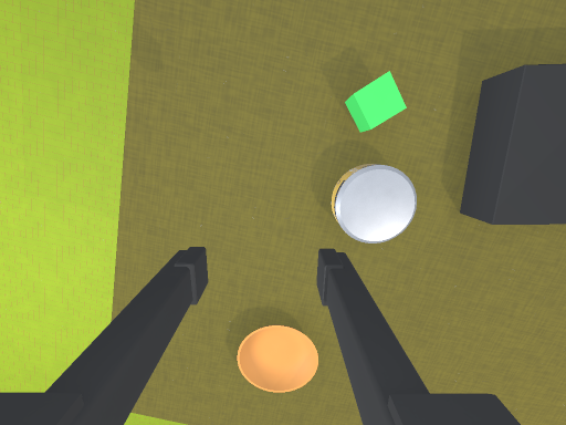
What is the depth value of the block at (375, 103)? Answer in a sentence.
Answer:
The block at (375, 103) has a depth from the camera of 22.4cm.
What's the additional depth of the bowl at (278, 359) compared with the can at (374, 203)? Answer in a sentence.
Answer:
The depth gap between the can at (374, 203) and the farther bowl at (278, 359) is 8.9cm.
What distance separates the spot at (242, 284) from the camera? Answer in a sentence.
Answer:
The range from the camera to the spot at (242, 284) is 31.6cm.
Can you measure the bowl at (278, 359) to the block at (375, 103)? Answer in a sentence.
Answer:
Going straight from the bowl at (278, 359) to the block at (375, 103) covers 34.2cm.
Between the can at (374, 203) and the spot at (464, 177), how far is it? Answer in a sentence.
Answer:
The spot at (464, 177) and the can at (374, 203) are 12.0cm apart.
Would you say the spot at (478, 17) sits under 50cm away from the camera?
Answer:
Yep.
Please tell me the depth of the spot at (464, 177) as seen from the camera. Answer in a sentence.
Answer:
The spot at (464, 177) sits 27.4cm from the camera.
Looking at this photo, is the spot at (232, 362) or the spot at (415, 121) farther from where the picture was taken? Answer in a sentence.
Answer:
Given the spot at (232, 362) and the spot at (415, 121), the farther one from the lens is the spot at (232, 362).
